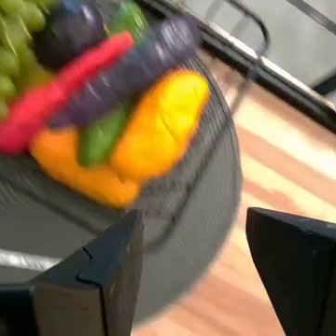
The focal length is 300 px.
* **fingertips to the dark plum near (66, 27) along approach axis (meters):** 0.157
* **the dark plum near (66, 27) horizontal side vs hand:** left
